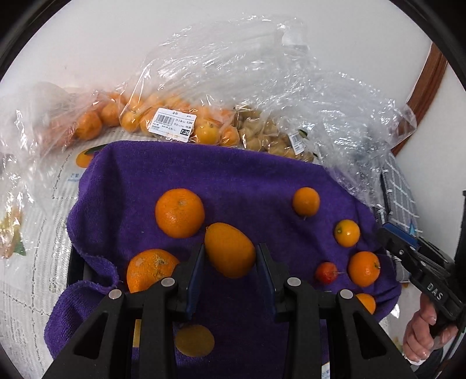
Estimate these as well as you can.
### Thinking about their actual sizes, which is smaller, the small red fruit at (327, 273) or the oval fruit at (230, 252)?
the small red fruit

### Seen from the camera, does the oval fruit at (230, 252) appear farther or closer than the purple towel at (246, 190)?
closer

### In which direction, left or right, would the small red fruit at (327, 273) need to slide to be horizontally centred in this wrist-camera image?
left

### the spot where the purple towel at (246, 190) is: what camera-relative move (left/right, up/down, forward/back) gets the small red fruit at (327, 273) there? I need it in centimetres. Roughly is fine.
7 centimeters to the left / 8 centimeters up / 5 centimeters forward

